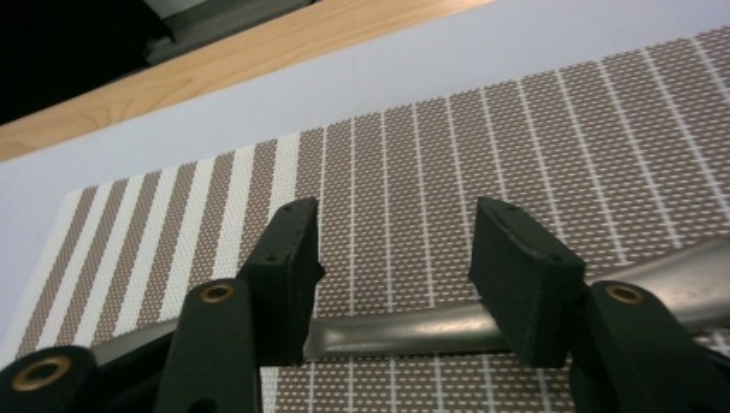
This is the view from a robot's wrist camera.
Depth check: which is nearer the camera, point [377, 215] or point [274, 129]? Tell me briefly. point [377, 215]
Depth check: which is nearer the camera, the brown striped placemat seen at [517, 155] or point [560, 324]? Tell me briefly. point [560, 324]
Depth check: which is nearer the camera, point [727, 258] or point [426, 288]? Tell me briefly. point [727, 258]
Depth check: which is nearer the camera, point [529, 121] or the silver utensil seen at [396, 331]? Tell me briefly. the silver utensil seen at [396, 331]
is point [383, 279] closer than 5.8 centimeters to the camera no
